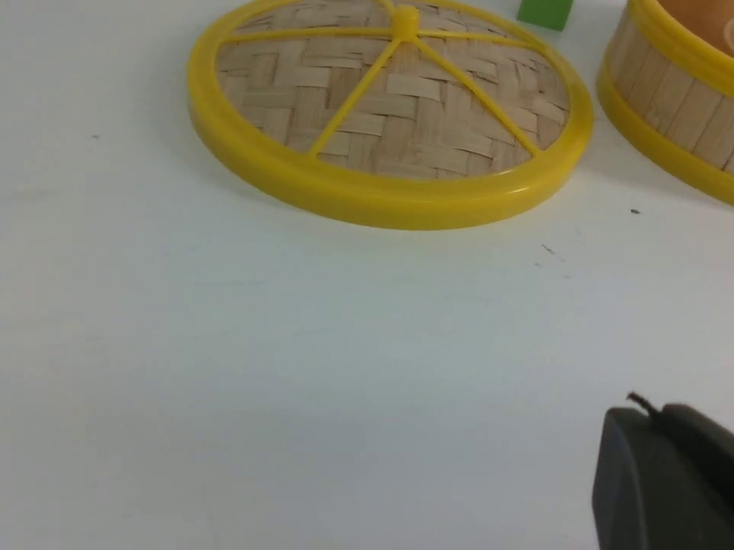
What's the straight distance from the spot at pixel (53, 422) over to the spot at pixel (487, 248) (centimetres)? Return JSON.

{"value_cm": 18.9}

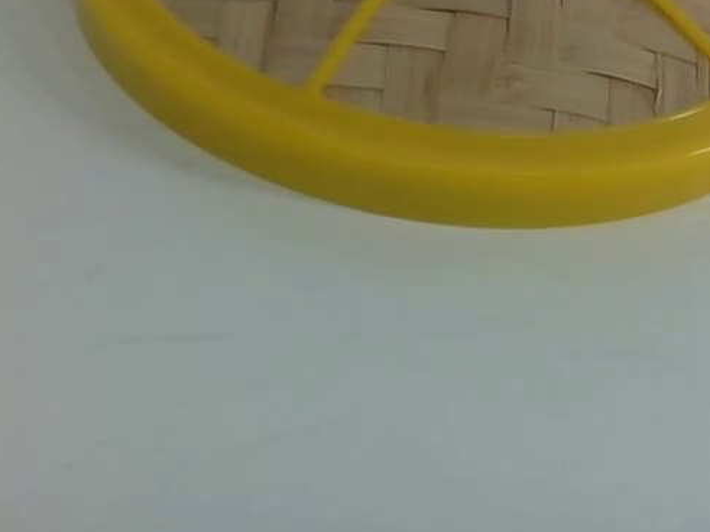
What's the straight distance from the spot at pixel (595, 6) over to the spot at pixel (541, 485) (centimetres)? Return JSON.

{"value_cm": 14.0}

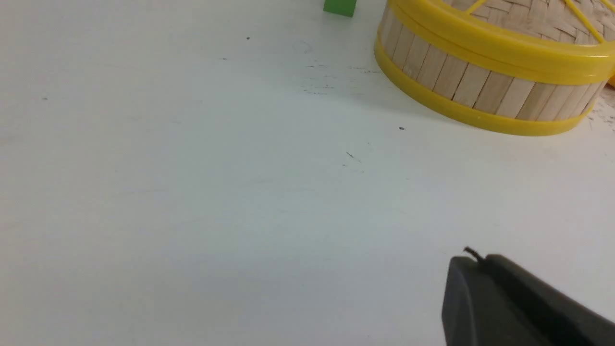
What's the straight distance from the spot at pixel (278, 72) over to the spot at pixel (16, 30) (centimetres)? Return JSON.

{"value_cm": 22.6}

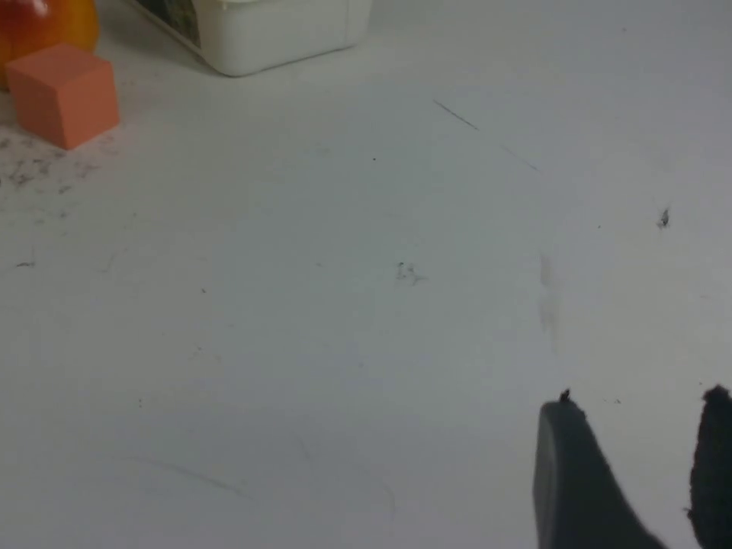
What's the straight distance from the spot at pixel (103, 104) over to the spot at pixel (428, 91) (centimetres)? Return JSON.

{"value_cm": 19.2}

